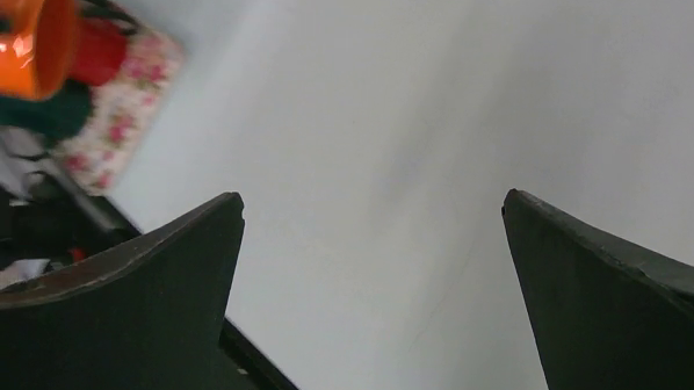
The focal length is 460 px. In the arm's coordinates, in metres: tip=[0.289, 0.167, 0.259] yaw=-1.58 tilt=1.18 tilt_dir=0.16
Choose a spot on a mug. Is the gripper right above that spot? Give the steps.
Mug: at (40, 29)
Going straight down, the gripper lands at: (491, 240)
Error right in the image ≈ -0.257 m
Error up in the image ≈ 0.134 m
Image right, in the arm's axes = (cos(yaw), sin(yaw)) = (cos(-1.58), sin(-1.58)) = (-0.009, -1.000)
Image up, in the arm's axes = (-sin(yaw), cos(yaw)) = (1.000, -0.009)
Move = error right · image right + error up · image up = -0.257 · (-0.009, -1.000) + 0.134 · (1.000, -0.009) = (0.136, 0.256) m
Target = tip + move = (0.289, 0.167) + (0.136, 0.256) = (0.425, 0.423) m
Distance to move = √(0.136² + 0.256²) = 0.290 m
Lined up (within 0.02 m)? 0.290 ≥ 0.02, so no
